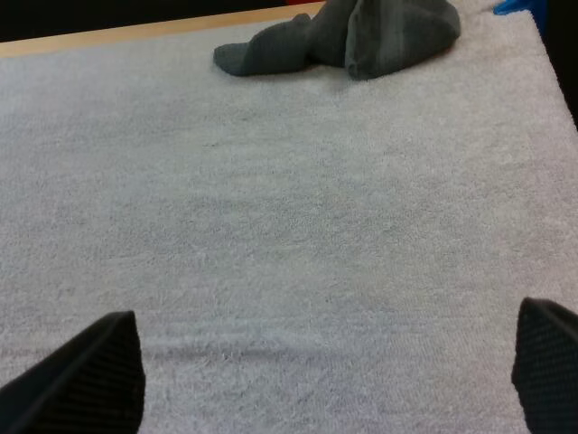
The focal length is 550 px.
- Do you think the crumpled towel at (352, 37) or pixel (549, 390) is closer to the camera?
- Pixel (549, 390)
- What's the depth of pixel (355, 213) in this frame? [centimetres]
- 43.5 centimetres
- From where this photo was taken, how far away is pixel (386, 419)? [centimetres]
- 32.4 centimetres
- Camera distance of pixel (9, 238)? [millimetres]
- 490 millimetres
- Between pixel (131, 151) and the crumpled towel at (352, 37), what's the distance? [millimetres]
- 246 millimetres
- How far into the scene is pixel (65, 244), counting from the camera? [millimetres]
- 472 millimetres
